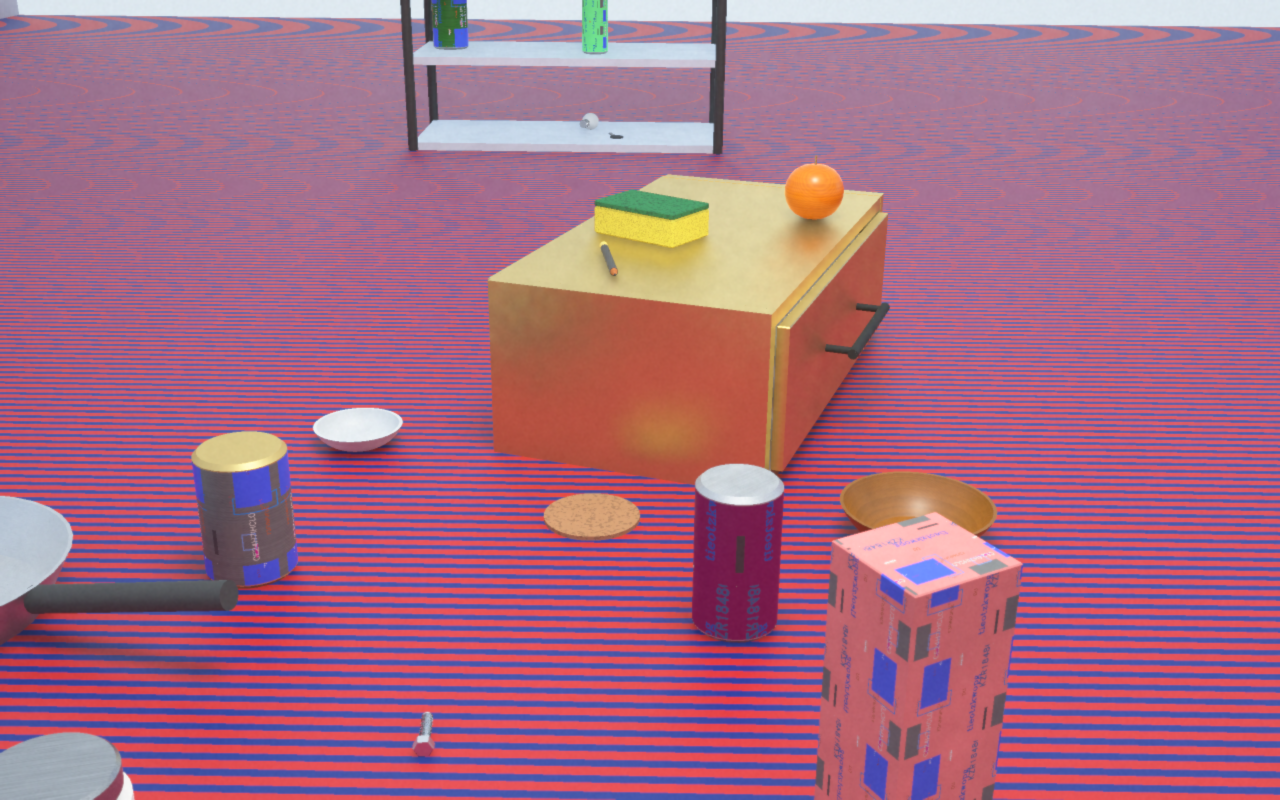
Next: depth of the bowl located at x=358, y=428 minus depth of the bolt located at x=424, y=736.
0.50 m.
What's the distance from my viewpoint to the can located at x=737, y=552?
0.97 m.
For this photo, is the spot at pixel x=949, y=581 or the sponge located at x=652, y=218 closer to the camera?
The spot at pixel x=949, y=581.
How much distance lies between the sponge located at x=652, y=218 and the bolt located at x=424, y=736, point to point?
0.67 m.
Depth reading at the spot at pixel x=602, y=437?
1.28 m.
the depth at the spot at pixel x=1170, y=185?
2.49 m.
